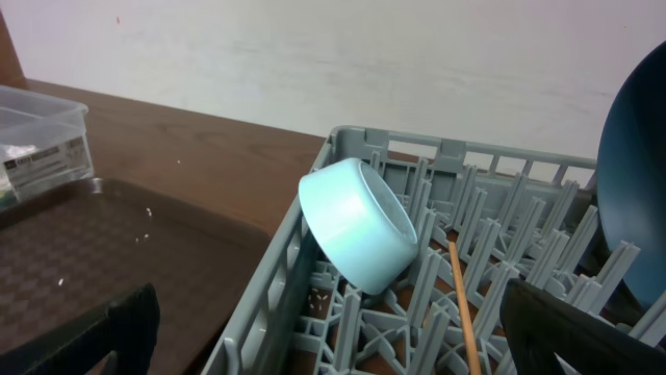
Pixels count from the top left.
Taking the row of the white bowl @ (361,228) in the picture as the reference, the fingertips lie below it.
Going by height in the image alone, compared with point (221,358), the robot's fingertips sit higher.
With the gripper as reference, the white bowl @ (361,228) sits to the right.
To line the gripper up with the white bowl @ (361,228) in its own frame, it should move 22 mm to the right and 55 mm down.
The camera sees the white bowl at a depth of 238 mm.
